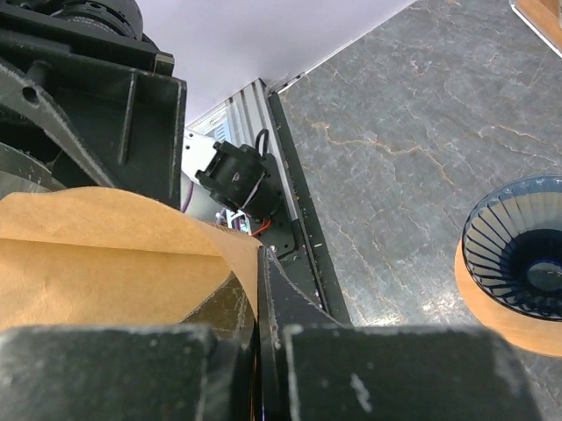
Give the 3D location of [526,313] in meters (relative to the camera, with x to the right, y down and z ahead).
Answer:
(0.146, 0.061, 0.230)

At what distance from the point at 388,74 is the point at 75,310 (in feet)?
1.98

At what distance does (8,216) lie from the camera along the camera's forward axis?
4.75 inches

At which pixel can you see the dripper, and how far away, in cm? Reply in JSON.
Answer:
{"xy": [545, 246], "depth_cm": 28.9}

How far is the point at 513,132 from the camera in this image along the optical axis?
0.47 metres

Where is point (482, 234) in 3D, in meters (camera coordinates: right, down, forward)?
(0.143, 0.017, 0.275)

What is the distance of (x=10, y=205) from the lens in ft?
0.39

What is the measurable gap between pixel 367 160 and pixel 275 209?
6.21 inches

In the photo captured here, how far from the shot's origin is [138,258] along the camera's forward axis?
0.423 feet

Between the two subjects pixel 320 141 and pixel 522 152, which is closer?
pixel 522 152

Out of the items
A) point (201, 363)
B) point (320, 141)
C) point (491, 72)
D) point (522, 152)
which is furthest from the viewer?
point (320, 141)

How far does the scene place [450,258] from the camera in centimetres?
45.2

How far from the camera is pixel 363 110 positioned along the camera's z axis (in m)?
0.61

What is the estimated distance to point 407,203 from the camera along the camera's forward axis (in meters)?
0.51

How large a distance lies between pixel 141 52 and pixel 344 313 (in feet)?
1.34

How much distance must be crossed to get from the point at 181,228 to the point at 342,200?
45.6 cm

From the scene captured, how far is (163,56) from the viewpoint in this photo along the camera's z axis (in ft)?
0.60

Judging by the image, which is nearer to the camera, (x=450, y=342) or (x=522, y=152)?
(x=450, y=342)
